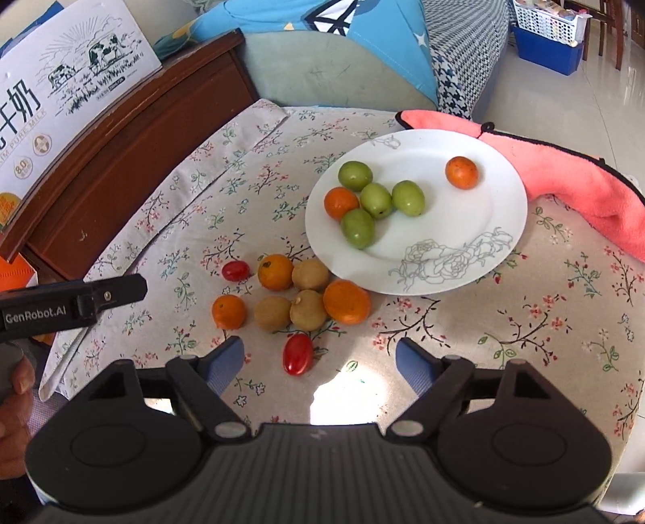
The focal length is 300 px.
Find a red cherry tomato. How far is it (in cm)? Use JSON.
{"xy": [298, 348], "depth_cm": 20.4}
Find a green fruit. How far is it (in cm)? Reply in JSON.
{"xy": [357, 224], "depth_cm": 23.7}
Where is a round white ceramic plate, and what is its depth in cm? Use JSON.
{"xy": [464, 233], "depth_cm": 22.2}
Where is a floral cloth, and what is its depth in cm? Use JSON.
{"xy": [563, 304], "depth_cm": 17.1}
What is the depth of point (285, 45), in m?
0.370
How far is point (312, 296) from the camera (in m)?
0.216
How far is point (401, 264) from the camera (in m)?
0.224
